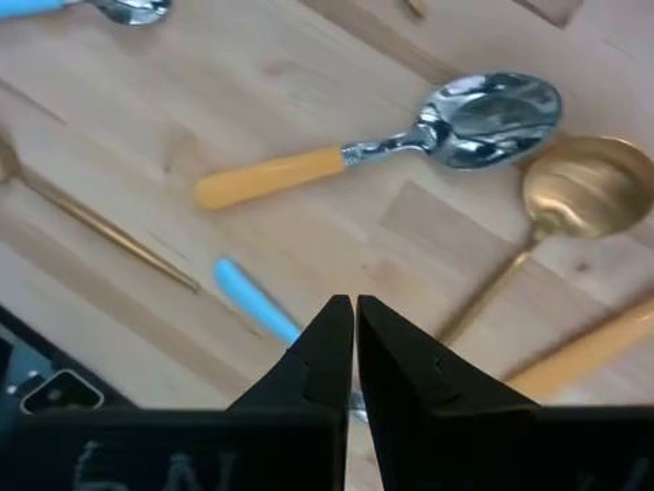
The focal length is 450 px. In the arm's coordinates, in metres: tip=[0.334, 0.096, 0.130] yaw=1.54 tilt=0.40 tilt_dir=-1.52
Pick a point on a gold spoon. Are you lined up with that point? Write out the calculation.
Gold spoon: at (581, 191)
Going straight down, the gripper lands at: (443, 186)
Offset right in the image ≈ 0.058 m
Offset up in the image ≈ 0.007 m
Image right, in the arm's axes = (cos(yaw), sin(yaw)) = (cos(1.54), sin(1.54)) = (0.031, 1.000)
Image up, in the arm's axes = (-sin(yaw), cos(yaw)) = (-1.000, 0.031)
Move = offset right · image right + offset up · image up = 0.058 · (0.031, 1.000) + 0.007 · (-1.000, 0.031) = (-0.005, 0.058) m
Goal = tip + move = (0.334, 0.096) + (-0.005, 0.058) = (0.329, 0.154) m
Distance to move = √((-0.005)² + 0.058²) = 0.058 m
Lined up (within 0.02 m)? 0.058 ≥ 0.02, so no
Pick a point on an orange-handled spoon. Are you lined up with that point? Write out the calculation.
Orange-handled spoon: at (403, 137)
Going straight down, the gripper lands at: (443, 186)
Offset right in the image ≈ -0.021 m
Offset up in the image ≈ 0.023 m
Image right, in the arm's axes = (cos(yaw), sin(yaw)) = (cos(1.54), sin(1.54)) = (0.031, 1.000)
Image up, in the arm's axes = (-sin(yaw), cos(yaw)) = (-1.000, 0.031)
Move = offset right · image right + offset up · image up = -0.021 · (0.031, 1.000) + 0.023 · (-1.000, 0.031) = (-0.024, -0.020) m
Goal = tip + move = (0.334, 0.096) + (-0.024, -0.020) = (0.310, 0.076) m
Distance to move = √((-0.024)² + (-0.020)²) = 0.031 m
Lined up (within 0.02 m)? 0.031 ≥ 0.02, so no
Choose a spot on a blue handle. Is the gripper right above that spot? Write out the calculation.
Blue handle: at (254, 300)
Going straight down, the gripper lands at: (443, 186)
Offset right in the image ≈ -0.104 m
Offset up in the image ≈ -0.080 m
Image right, in the arm's axes = (cos(yaw), sin(yaw)) = (cos(1.54), sin(1.54)) = (0.031, 1.000)
Image up, in the arm's axes = (-sin(yaw), cos(yaw)) = (-1.000, 0.031)
Move = offset right · image right + offset up · image up = -0.104 · (0.031, 1.000) + (-0.080) · (-1.000, 0.031) = (0.077, -0.106) m
Goal = tip + move = (0.334, 0.096) + (0.077, -0.106) = (0.411, -0.010) m
Distance to move = √(0.077² + (-0.106)²) = 0.131 m
Lined up (within 0.02 m)? 0.131 ≥ 0.02, so no
